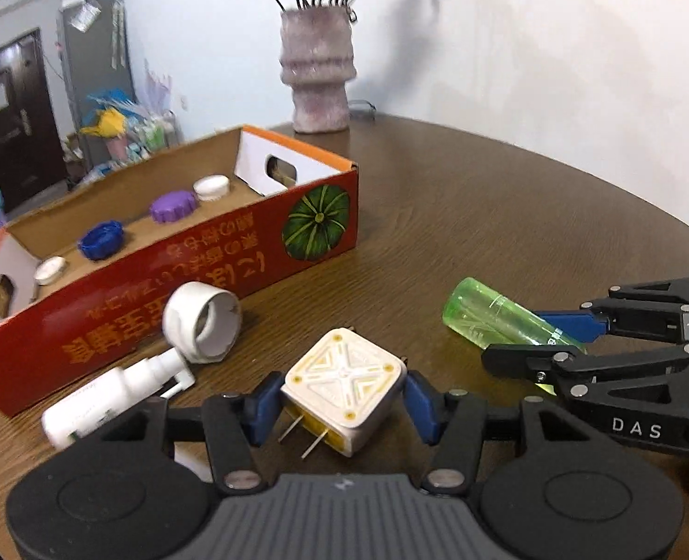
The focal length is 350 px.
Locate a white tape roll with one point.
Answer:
(203, 322)

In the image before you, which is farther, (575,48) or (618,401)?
(575,48)

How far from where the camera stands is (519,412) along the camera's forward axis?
0.292 ft

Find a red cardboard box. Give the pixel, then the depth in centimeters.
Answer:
[199,266], 20.2 centimeters

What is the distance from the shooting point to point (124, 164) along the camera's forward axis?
2037 millimetres

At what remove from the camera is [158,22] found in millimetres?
1338

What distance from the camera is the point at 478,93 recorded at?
54.5 cm

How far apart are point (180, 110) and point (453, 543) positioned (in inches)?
79.82

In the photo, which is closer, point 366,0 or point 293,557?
point 293,557

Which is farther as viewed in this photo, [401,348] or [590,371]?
[401,348]

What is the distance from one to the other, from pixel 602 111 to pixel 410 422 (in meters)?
0.558

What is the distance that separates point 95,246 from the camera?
0.906 feet

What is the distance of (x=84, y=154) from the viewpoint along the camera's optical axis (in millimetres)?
2143

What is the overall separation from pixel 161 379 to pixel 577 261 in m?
0.335

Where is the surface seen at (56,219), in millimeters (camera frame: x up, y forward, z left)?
(71, 284, 321)

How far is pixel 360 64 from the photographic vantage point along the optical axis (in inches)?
27.48

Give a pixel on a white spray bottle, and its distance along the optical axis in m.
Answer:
(109, 397), 0.145 m

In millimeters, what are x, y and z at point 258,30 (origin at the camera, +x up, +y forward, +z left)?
(809, 890, 278)

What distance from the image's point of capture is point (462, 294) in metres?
0.187

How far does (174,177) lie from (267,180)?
0.119m
